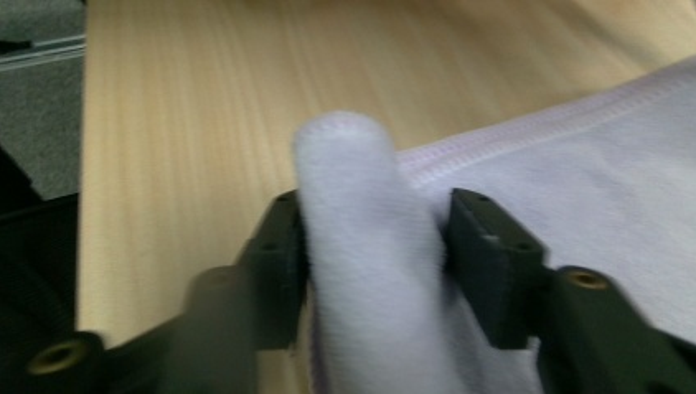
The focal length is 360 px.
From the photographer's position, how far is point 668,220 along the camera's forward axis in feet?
0.401

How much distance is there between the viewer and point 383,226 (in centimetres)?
8.9

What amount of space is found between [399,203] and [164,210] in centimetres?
7.6

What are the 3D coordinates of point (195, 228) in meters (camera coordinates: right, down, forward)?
(-0.048, 0.010, 0.112)

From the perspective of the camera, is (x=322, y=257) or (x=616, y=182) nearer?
(x=322, y=257)

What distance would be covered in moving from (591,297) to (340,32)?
139 millimetres

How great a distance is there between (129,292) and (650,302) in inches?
6.10

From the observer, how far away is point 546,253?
0.070 metres

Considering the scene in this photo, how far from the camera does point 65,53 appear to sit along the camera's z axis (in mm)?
1057

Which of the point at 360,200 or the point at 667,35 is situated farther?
the point at 667,35

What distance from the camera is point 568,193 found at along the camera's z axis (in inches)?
4.96

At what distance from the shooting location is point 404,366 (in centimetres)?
7.6

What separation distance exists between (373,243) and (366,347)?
0.92 inches

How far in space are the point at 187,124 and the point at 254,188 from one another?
0.125ft

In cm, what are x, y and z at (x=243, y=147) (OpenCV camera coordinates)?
(-3.7, -1.8, 12.7)

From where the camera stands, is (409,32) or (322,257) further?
(409,32)

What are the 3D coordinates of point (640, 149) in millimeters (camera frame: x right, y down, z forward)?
(112, -18, 136)

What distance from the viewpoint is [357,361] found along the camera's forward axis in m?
0.077

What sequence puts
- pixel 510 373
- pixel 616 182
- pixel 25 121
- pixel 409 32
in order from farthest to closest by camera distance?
pixel 25 121, pixel 409 32, pixel 616 182, pixel 510 373

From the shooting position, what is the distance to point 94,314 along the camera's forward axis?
98 mm

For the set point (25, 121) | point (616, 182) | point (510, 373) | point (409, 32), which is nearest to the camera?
point (510, 373)

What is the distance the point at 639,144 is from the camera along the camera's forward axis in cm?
13.7
